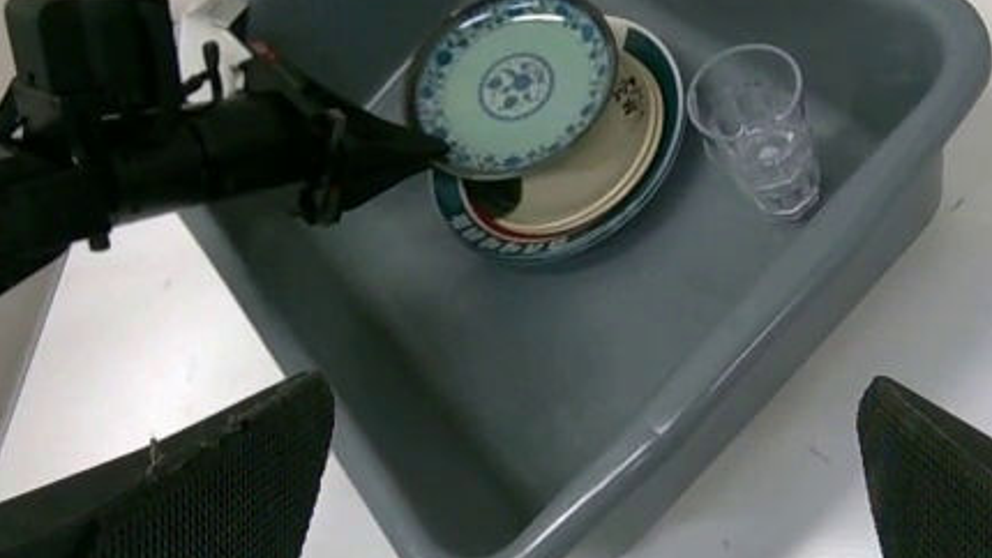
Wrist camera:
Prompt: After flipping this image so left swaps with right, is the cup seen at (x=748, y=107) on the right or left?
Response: Left

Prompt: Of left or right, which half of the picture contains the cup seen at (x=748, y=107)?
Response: Right

